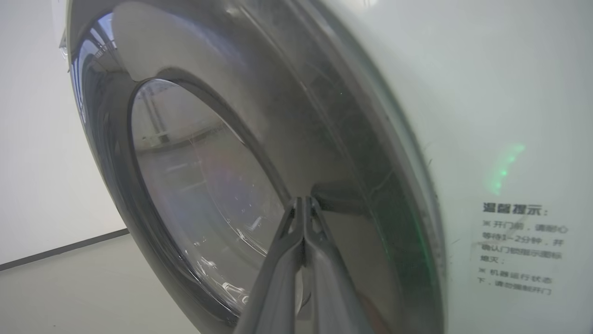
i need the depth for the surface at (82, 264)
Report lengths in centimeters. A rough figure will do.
105 centimeters
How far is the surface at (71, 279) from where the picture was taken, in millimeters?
958 millimeters
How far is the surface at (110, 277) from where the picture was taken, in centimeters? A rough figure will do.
93 centimeters
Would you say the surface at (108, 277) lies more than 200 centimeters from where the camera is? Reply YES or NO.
NO
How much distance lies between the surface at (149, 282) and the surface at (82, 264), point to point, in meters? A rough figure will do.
0.51 meters
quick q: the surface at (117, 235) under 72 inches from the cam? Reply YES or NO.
YES
